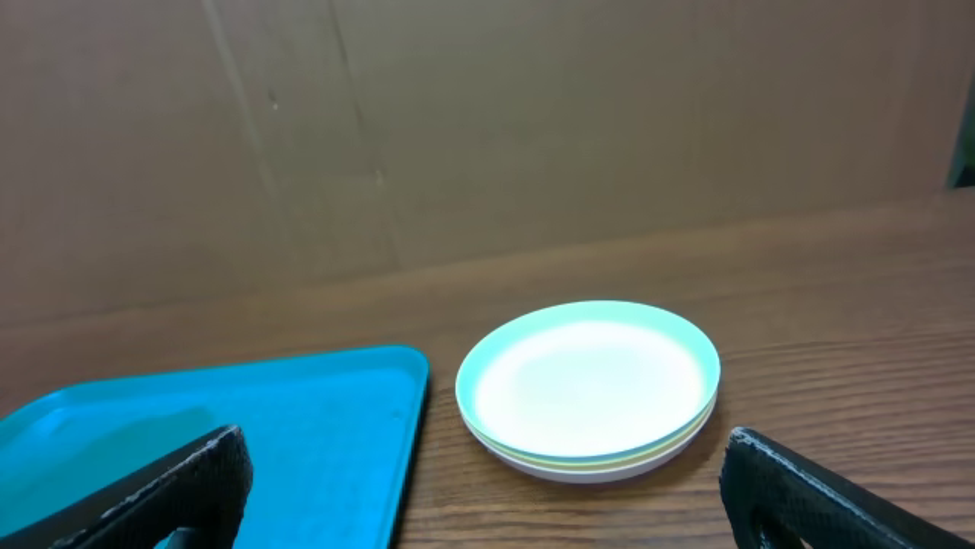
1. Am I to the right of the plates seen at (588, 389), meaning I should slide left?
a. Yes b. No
b.
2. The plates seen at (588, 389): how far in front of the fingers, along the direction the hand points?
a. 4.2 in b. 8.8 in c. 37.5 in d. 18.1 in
b.
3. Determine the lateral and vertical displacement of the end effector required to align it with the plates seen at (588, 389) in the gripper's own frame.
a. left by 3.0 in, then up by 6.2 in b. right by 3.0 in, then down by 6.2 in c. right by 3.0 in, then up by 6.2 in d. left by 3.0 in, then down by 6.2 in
b.
